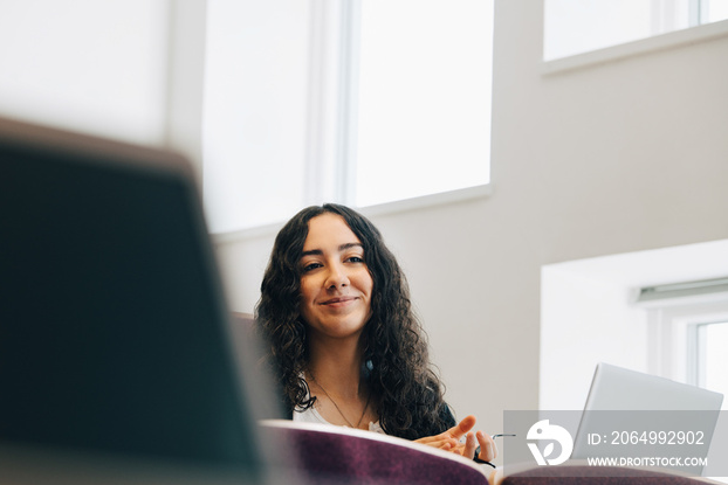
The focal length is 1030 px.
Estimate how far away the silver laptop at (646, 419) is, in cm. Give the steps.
Opposite edges: (582, 412), (710, 444)
Real size ≈ 26.9 cm
Size in pixels = √((710 − 582)² + (444 − 412)²) = 132 px
Depth = focal length × real size ÷ size in pixels = 1030 × 26.9 ÷ 132 = 209.9 cm
